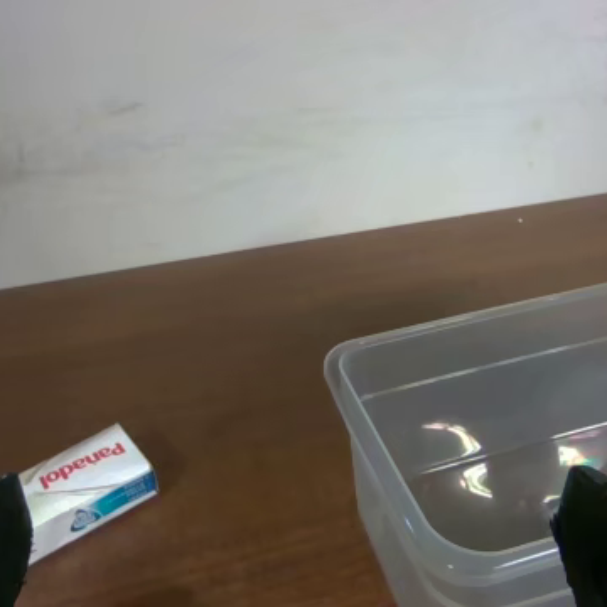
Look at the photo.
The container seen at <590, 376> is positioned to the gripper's right.
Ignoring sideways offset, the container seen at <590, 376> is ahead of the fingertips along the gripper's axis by 19.2 cm.
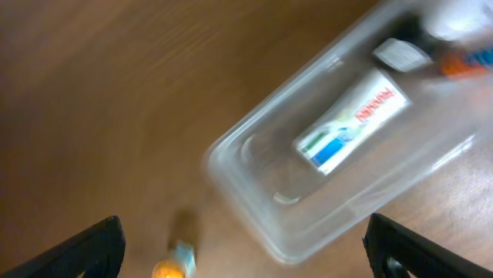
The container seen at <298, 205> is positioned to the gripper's right.
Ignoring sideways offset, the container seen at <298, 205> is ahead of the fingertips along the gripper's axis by 18.1 cm.
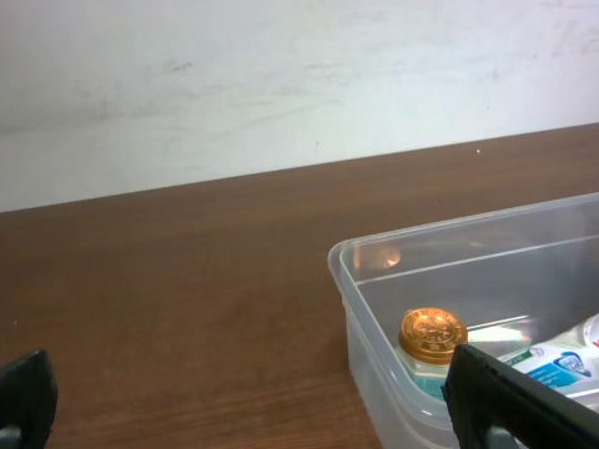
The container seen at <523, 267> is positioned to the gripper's right.
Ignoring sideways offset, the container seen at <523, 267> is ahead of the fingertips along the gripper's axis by 17.3 cm.
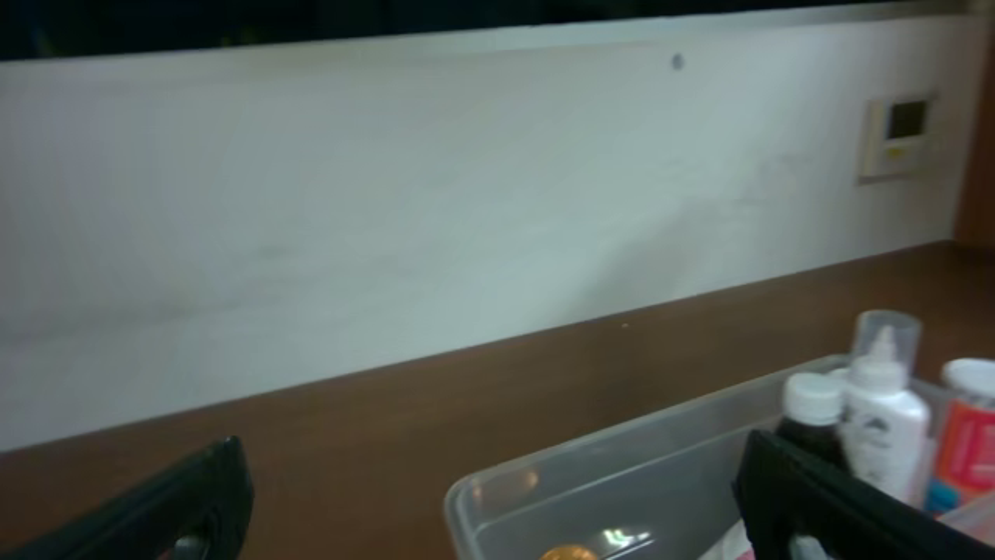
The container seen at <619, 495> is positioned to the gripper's right.
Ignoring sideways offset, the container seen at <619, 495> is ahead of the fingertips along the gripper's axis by 15.9 cm.
